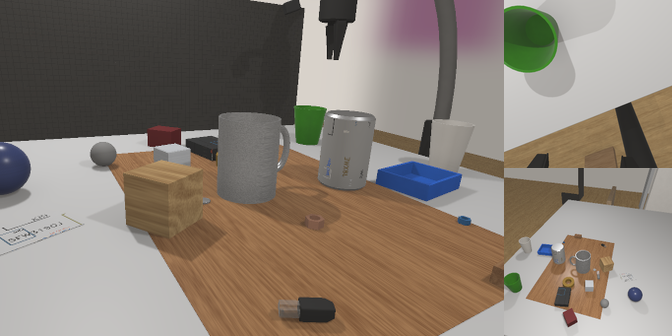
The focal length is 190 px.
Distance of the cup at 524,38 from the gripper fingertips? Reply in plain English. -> Straight-line range from the fingertips to the cup at 524,38: 7.8 in.
